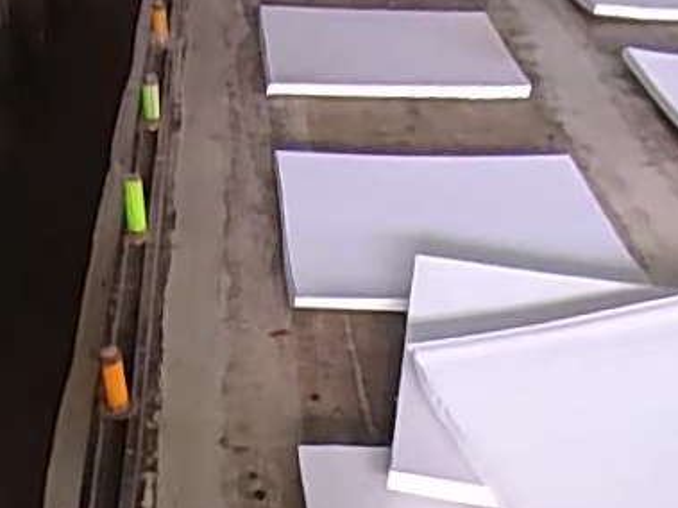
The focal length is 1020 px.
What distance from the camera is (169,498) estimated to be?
573mm

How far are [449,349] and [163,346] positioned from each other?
201mm

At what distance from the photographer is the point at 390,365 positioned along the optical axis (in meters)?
0.71

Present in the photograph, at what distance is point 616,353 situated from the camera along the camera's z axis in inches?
25.71

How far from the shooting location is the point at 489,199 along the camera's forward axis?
2.960 ft

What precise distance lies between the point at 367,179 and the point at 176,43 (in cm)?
36.0

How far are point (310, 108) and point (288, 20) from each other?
0.23 m

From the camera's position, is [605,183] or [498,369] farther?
[605,183]

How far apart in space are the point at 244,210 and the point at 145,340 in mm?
220

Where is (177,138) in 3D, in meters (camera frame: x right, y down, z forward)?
(-0.145, -0.104, 0.931)

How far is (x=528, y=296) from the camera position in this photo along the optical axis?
0.71 m

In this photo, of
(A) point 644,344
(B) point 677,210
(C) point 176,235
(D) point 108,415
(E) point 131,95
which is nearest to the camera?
(D) point 108,415

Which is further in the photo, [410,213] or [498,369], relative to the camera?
[410,213]

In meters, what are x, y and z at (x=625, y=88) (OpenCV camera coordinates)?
(0.307, -0.177, 1.098)

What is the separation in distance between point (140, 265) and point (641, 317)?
1.148ft

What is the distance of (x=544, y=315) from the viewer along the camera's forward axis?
0.69m

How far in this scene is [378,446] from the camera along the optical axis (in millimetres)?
600

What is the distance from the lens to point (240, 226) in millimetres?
821

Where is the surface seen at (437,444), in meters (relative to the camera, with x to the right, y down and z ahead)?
(0.056, 0.108, 0.577)

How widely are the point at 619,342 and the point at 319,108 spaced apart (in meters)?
0.45

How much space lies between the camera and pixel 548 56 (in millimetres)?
1190

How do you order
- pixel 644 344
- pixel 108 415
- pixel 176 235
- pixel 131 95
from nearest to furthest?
pixel 108 415 → pixel 644 344 → pixel 176 235 → pixel 131 95
